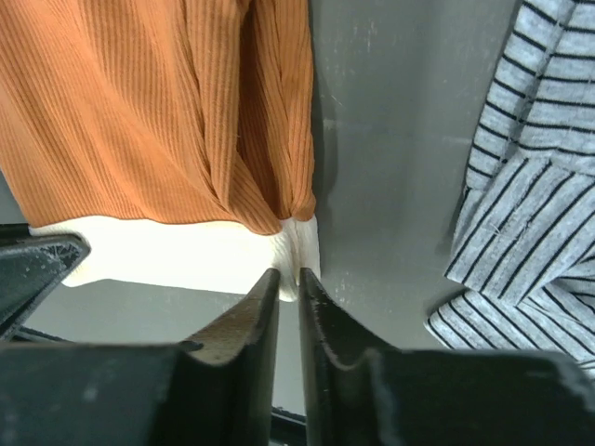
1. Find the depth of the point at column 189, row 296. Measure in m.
Somewhere near 0.200 metres.
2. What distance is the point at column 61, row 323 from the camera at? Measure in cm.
Maybe 26.3 centimetres.
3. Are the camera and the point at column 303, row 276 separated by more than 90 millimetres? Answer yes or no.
yes
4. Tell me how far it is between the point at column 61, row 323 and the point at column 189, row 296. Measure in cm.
Estimated: 13.3 centimetres.
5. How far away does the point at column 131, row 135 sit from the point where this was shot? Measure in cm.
It's 13.7 centimetres away.
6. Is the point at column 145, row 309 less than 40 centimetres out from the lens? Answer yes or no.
yes
